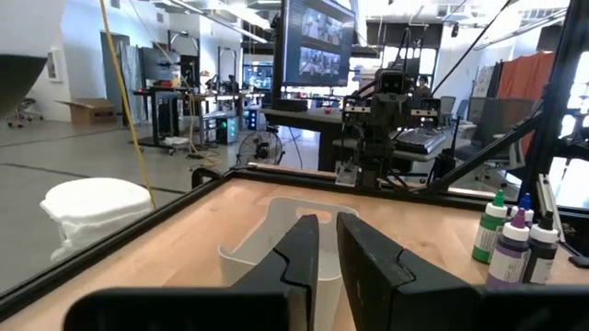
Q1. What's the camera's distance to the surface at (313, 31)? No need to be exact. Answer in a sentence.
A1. The range from the camera to the surface at (313, 31) is 146 cm.

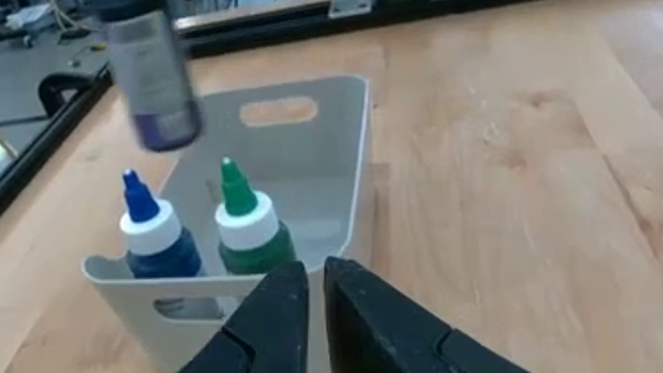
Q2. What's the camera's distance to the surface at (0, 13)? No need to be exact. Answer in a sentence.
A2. The range from the camera to the surface at (0, 13) is 392 cm.

